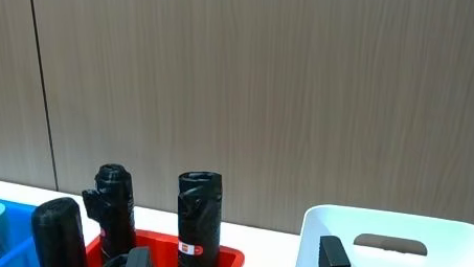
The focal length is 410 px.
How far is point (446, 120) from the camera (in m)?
0.51
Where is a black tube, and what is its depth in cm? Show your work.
Position in the image: (199, 202)
Edges: (178, 247), (218, 247)
Size in pixels = 218 − 178 = 40 px
Physical size ≈ 4.1 cm
Distance from the camera = focal length × physical size ÷ size in pixels = 410 × 4.1 ÷ 40 = 42.0 cm
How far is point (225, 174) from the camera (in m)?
0.63
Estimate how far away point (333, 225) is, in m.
0.47
